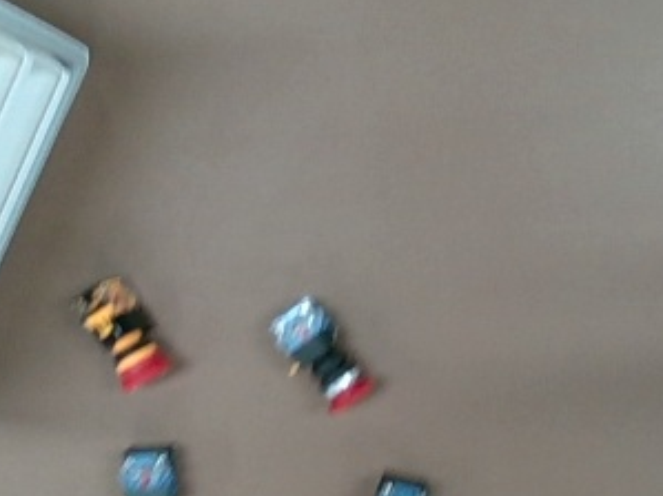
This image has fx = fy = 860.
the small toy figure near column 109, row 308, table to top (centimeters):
3.6
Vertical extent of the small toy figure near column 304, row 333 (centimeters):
2.6
